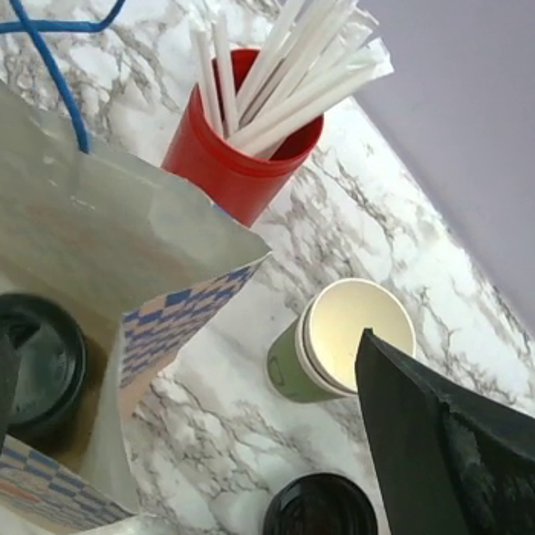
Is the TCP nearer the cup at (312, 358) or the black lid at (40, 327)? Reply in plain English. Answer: Weighing the cup at (312, 358) against the black lid at (40, 327), the one closer to the hand is the black lid.
